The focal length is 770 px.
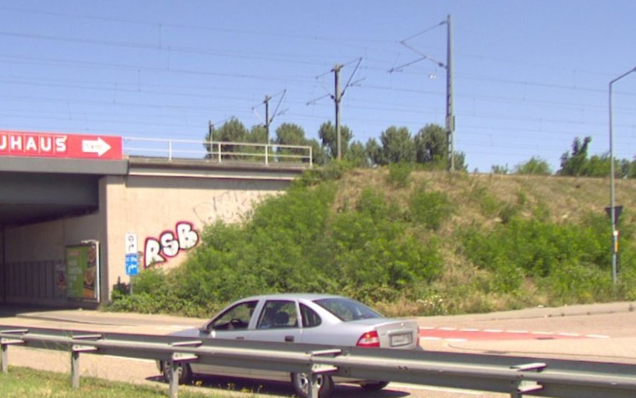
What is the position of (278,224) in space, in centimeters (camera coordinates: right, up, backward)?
(-173, -104, -3298)

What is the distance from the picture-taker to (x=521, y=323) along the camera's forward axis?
25478mm

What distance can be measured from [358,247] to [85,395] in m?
23.4

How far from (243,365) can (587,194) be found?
1668 inches

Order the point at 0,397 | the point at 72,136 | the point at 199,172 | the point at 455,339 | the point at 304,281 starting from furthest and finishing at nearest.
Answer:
1. the point at 199,172
2. the point at 72,136
3. the point at 304,281
4. the point at 455,339
5. the point at 0,397

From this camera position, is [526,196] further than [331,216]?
Yes

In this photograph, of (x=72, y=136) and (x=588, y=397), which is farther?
(x=72, y=136)

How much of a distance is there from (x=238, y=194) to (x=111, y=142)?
6.84 m

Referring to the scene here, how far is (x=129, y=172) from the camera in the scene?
34310mm

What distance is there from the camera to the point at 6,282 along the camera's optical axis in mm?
44664

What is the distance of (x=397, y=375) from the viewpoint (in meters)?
7.28

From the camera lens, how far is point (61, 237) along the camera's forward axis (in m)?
38.1

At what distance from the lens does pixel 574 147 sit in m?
64.8

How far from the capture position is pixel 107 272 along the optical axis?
33.7 m

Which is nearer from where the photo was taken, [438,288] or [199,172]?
[438,288]

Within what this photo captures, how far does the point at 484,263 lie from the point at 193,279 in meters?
12.0

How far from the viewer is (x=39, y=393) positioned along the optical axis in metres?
9.07

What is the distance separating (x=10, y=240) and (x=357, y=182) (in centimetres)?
2119

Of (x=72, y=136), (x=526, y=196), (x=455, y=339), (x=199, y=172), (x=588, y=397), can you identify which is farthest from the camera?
(x=526, y=196)

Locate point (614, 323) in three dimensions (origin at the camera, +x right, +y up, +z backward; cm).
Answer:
(899, -379, -2518)

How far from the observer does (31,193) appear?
33.9m

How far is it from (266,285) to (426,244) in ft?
24.3

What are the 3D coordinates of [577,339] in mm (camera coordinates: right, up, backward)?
(6550, -3554, -20826)
